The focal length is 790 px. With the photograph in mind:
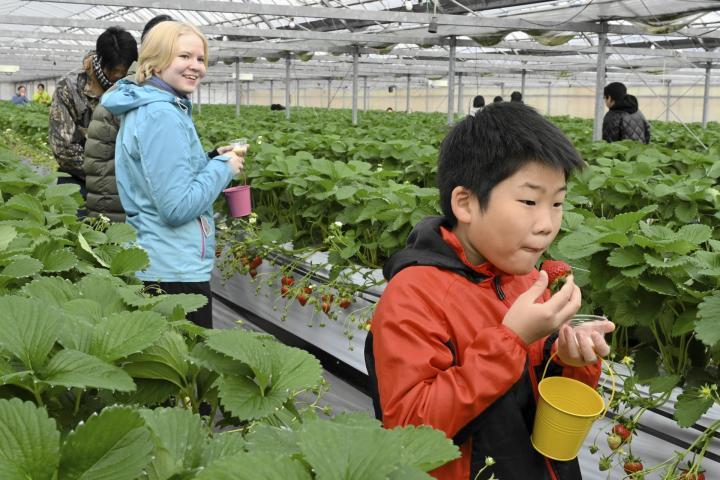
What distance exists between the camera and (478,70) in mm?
25688

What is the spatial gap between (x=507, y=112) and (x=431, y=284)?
0.39 meters

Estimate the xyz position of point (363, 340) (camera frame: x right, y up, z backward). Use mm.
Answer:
(18, -514, -4020)

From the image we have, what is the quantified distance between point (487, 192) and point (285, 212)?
3.70 m

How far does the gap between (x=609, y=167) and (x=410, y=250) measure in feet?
13.1

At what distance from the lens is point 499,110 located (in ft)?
5.39

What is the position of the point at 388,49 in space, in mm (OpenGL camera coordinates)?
(615, 4109, -16953)

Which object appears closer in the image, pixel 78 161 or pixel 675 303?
pixel 675 303

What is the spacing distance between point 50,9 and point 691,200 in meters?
31.9

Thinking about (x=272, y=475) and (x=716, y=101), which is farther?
(x=716, y=101)

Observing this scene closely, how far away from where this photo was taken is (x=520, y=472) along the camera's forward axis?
1.57 m

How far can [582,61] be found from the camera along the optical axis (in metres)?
22.5

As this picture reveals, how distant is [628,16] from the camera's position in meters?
11.0

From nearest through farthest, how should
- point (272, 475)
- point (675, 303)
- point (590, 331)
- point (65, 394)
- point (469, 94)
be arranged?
1. point (272, 475)
2. point (65, 394)
3. point (590, 331)
4. point (675, 303)
5. point (469, 94)

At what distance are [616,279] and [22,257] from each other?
1837mm

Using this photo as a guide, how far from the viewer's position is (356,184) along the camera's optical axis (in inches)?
170

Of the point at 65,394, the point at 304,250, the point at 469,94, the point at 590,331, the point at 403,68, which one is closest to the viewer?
the point at 65,394

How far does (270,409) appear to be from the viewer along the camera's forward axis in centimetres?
109

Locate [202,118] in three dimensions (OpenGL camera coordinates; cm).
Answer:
(-325, 250, -1620)

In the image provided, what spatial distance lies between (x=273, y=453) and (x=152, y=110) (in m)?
2.36

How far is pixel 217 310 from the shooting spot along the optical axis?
5.55 m

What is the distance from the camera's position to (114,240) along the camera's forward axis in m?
2.47

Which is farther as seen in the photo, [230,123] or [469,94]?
[469,94]
